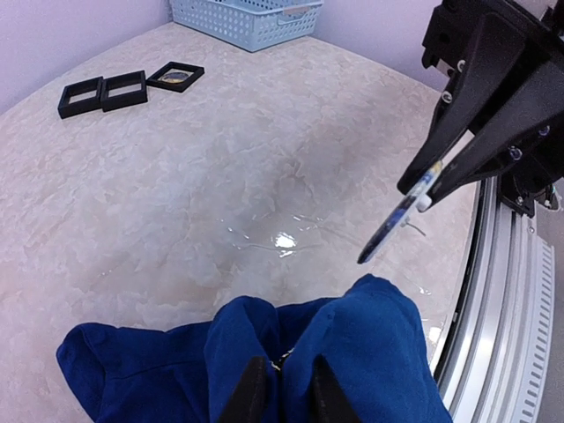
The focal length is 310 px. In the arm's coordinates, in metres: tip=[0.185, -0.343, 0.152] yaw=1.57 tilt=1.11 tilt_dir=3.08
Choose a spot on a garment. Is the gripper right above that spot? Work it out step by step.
Garment: pixel (181, 374)
Where the gripper would land: (282, 368)
Error right in the image ≈ -0.057 m
Error up in the image ≈ 0.011 m
Image right, in the arm's axes = (cos(yaw), sin(yaw)) = (cos(1.57), sin(1.57)) = (0.001, 1.000)
Image up, in the arm's axes = (-sin(yaw), cos(yaw)) = (-1.000, 0.001)
Move = error right * image right + error up * image up = -0.057 * (0.001, 1.000) + 0.011 * (-1.000, 0.001) = (-0.011, -0.057) m
Goal = tip + move = (0.185, -0.343) + (-0.011, -0.057) = (0.174, -0.400) m
Length of the move = sqrt((-0.011)^2 + (-0.057)^2) = 0.058 m
Lined up (within 0.02 m)? 0.058 >= 0.02, so no
